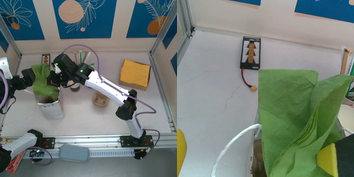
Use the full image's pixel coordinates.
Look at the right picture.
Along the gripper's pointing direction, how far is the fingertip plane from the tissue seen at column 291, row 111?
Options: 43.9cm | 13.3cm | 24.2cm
13.3cm
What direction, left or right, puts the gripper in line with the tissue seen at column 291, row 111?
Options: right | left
right
